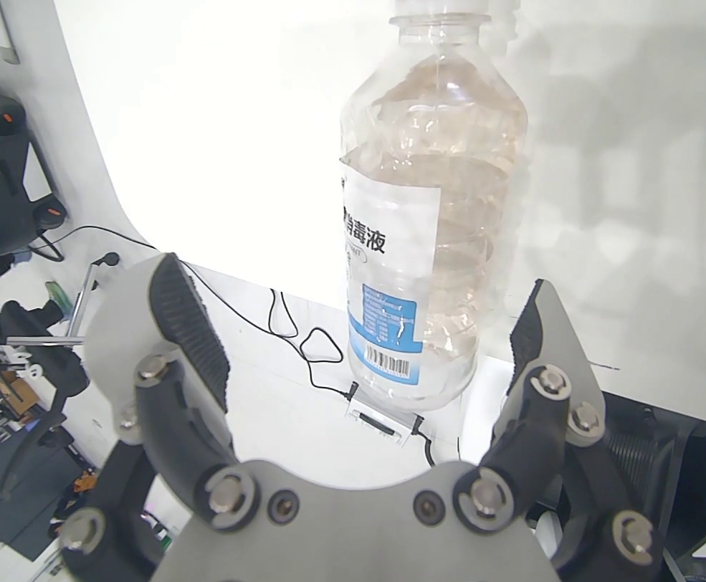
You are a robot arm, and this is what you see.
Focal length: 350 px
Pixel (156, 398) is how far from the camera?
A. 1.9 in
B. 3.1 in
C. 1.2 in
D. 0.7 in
B.
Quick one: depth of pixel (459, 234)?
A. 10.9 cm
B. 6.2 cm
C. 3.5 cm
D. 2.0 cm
A.
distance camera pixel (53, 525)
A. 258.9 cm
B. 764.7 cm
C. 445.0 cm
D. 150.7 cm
C.
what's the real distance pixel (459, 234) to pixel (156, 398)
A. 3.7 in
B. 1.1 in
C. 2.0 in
A.
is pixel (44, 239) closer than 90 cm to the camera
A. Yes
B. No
B.
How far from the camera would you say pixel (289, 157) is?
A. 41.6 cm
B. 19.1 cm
B.
